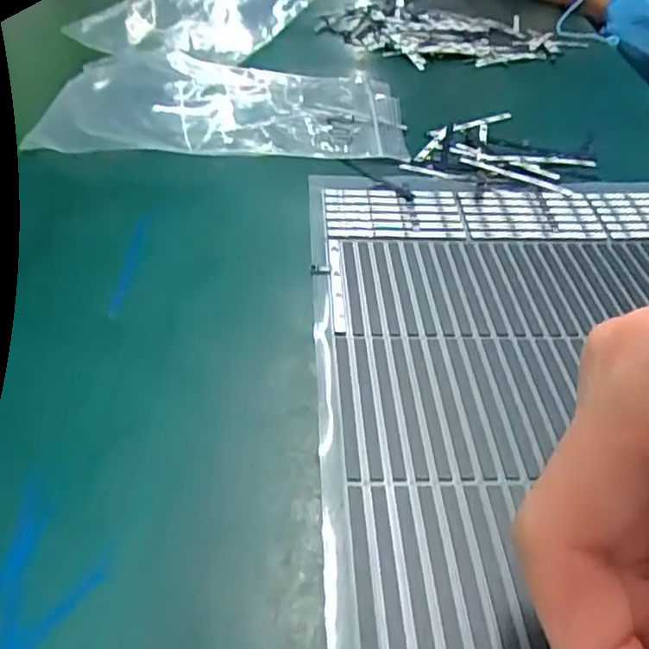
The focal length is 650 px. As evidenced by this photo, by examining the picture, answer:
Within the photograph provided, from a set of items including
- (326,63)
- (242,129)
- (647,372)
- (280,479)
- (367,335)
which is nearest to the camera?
(647,372)

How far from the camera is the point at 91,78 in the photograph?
382 mm

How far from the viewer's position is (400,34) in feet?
1.586

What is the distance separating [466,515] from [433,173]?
19.9 cm

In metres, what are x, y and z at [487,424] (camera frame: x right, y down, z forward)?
(0.051, 0.031, 0.205)

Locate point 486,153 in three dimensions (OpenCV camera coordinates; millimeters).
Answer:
(86, -91, 346)

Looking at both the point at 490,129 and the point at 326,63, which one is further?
the point at 326,63

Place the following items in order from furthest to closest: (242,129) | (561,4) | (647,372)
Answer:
(561,4)
(242,129)
(647,372)

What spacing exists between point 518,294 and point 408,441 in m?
0.091

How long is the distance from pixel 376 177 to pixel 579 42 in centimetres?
29.9

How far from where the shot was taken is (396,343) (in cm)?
23.1

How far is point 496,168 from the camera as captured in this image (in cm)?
33.5

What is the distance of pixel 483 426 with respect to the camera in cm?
20.5

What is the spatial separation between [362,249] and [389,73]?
0.701ft

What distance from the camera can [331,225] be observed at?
289mm

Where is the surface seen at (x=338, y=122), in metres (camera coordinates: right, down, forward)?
(0.008, -0.111, 0.361)

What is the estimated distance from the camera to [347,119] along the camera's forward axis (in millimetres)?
370

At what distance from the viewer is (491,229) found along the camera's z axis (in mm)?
291

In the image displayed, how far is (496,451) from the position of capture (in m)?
0.195

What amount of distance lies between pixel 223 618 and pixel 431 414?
87mm

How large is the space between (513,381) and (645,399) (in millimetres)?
95

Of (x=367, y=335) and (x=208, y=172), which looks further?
(x=208, y=172)

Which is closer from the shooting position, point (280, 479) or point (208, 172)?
point (280, 479)
